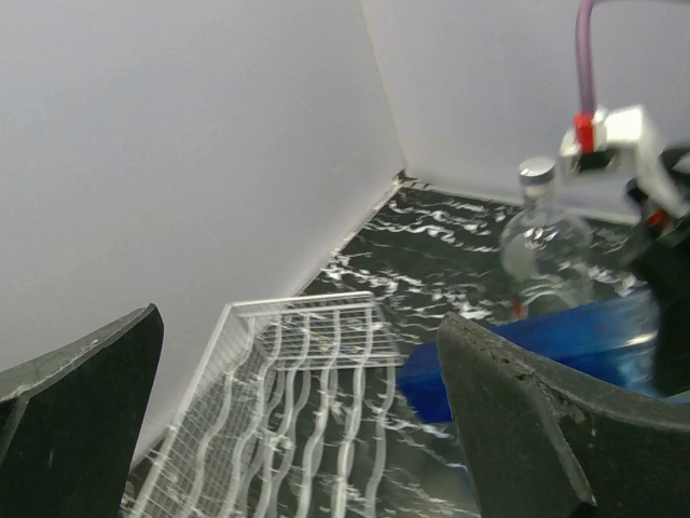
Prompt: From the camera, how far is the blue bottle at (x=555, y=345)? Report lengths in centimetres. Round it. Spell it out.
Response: Thirty-seven centimetres

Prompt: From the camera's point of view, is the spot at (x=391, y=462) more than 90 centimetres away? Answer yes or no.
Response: No

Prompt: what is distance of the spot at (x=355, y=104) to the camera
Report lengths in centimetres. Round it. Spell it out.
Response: Eighty-six centimetres

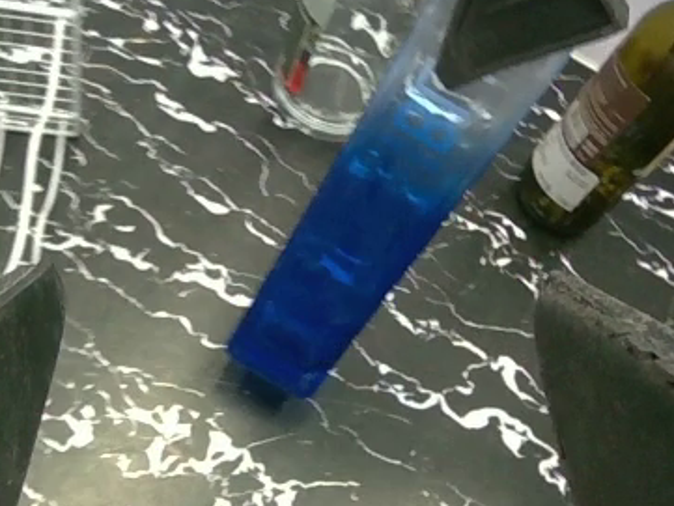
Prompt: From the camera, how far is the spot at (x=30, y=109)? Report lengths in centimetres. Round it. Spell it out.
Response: Fifty-seven centimetres

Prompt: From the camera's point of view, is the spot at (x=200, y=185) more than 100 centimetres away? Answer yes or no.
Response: No

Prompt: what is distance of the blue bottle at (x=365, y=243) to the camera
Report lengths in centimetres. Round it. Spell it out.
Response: Forty centimetres

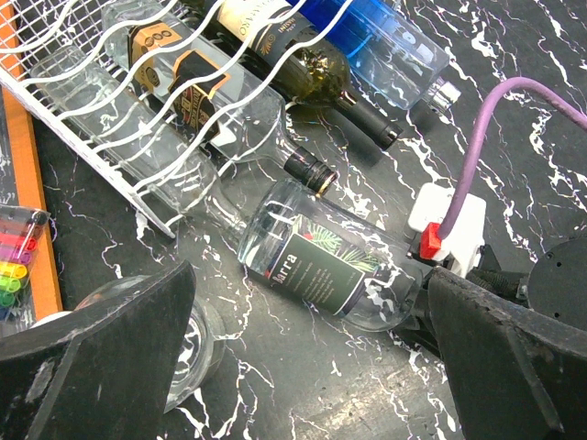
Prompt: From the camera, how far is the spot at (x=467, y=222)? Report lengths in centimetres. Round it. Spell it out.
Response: Twenty-five centimetres

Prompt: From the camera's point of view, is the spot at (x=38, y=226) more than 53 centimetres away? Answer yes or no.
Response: No

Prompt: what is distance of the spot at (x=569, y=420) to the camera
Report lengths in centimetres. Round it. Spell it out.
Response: Seven centimetres

